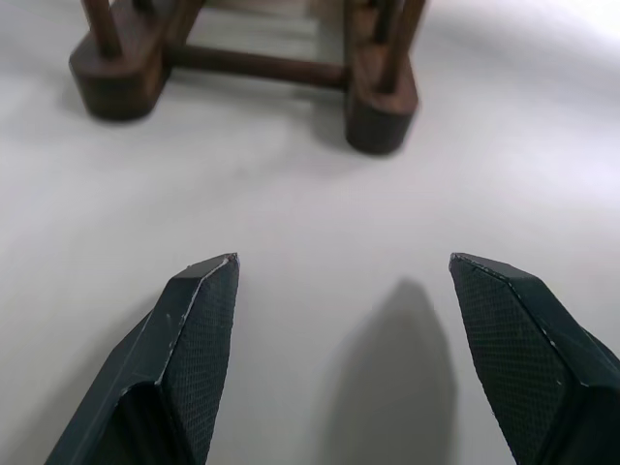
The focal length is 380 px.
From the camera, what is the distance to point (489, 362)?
0.08 meters

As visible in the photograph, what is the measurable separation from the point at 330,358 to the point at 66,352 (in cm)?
6.1

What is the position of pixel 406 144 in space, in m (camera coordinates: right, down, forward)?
(0.036, -0.034, 0.145)

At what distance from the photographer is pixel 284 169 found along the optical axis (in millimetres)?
129

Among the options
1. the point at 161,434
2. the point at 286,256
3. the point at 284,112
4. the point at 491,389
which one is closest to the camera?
the point at 161,434

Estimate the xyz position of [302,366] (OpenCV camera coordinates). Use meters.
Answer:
(-0.002, 0.032, 0.093)

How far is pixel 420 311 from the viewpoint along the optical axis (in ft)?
0.35

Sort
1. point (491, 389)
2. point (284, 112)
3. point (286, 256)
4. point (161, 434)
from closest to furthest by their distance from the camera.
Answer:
point (161, 434) → point (491, 389) → point (286, 256) → point (284, 112)

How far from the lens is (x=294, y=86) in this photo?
0.16 metres

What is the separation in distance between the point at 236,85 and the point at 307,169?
0.05 m

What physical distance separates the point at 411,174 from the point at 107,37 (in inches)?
4.33

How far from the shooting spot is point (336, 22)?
0.19 meters

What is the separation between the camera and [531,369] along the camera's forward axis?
67 mm

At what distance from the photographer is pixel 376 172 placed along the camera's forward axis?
0.13m

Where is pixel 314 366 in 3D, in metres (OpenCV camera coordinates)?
(0.001, 0.032, 0.093)

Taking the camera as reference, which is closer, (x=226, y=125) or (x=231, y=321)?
(x=231, y=321)

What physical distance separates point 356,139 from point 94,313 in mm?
98

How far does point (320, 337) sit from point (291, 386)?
14 mm

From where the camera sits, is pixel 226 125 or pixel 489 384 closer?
pixel 489 384

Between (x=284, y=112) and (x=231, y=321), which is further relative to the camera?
(x=284, y=112)

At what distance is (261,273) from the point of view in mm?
106

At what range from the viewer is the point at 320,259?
0.11m
